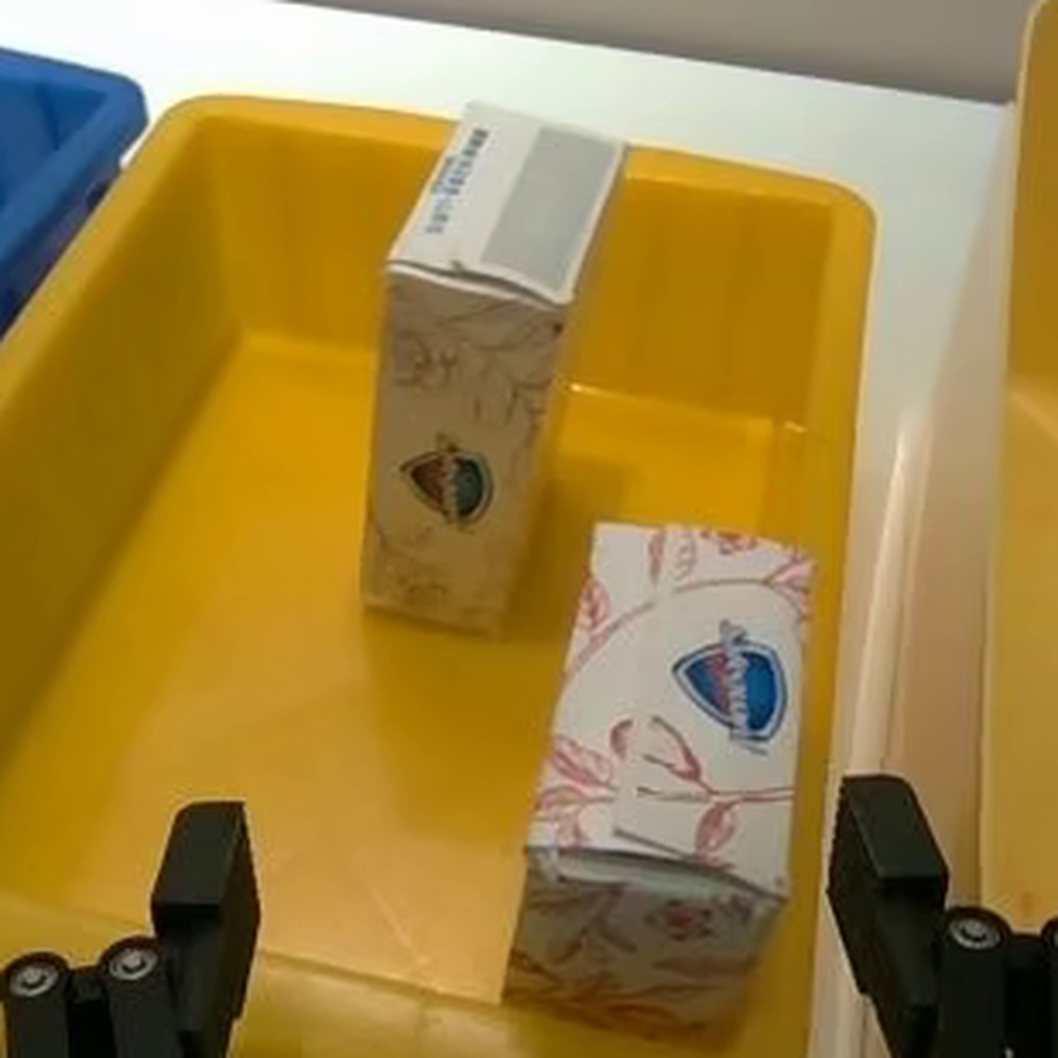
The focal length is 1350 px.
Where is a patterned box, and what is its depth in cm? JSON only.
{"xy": [672, 768], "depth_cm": 16.9}
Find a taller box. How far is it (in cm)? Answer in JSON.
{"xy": [487, 357], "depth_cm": 24.6}
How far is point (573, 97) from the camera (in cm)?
46.7
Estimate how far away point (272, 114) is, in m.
0.328
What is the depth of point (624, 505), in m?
0.344
